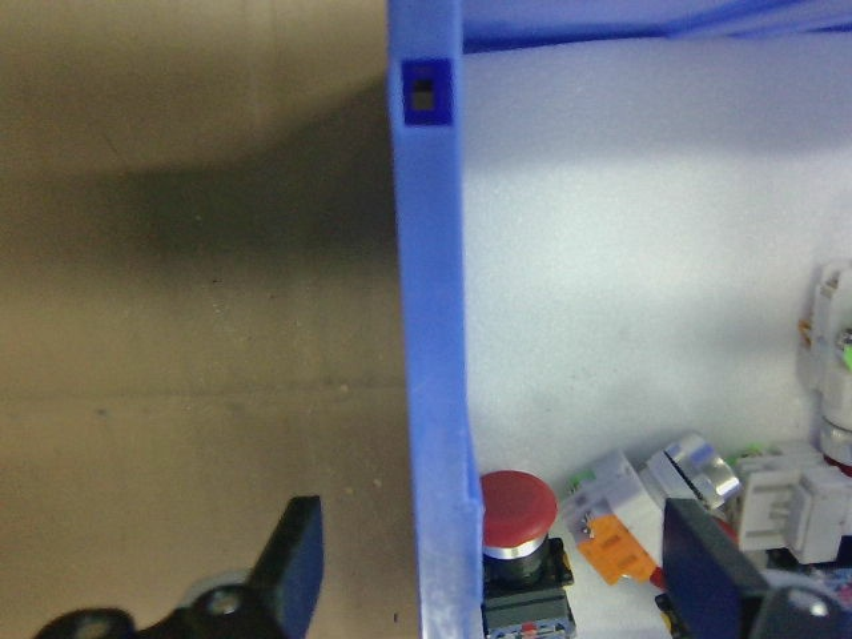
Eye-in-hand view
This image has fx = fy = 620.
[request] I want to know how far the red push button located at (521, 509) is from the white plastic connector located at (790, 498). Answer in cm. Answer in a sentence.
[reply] The distance separating the red push button located at (521, 509) and the white plastic connector located at (790, 498) is roughly 11.7 cm.
